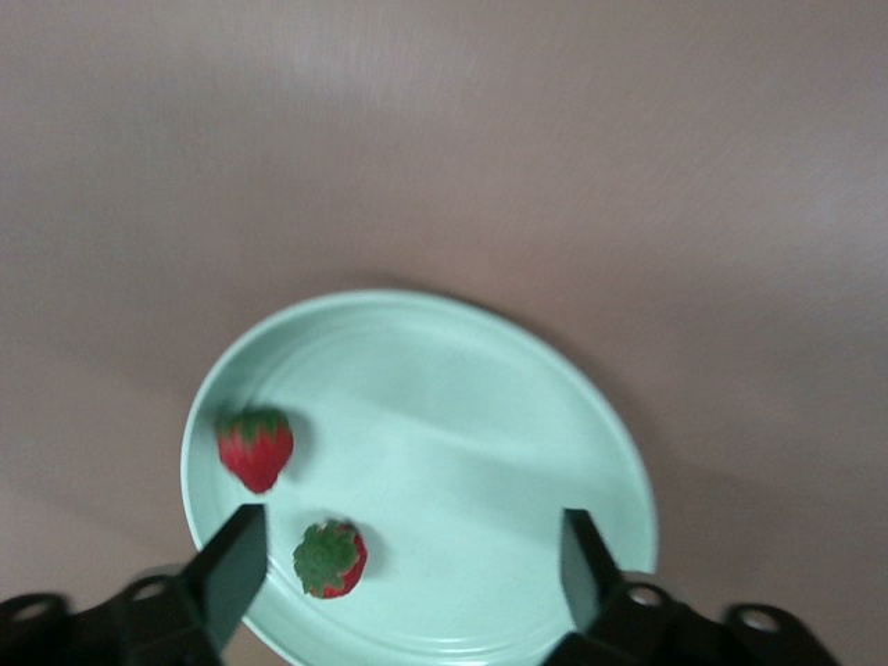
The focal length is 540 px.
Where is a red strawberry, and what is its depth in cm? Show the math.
Pixel: (254, 440)
Edges: (244, 413), (271, 486)
Span in pixels = √((271 - 244)² + (486 - 413)²) = 78 px
Real span ≈ 3.4 cm
Distance from the camera = focal length · real span / span in pixels = 540 · 3.4 / 78 = 23.5 cm
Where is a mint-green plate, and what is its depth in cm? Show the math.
Pixel: (448, 433)
Edges: (182, 478), (645, 478)
Span in pixels = 645 - 182 = 463 px
Real span ≈ 19.2 cm
Distance from the camera = focal length · real span / span in pixels = 540 · 19.2 / 463 = 22.4 cm
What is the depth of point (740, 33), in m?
0.170
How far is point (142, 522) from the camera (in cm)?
28.7
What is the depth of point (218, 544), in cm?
12.7
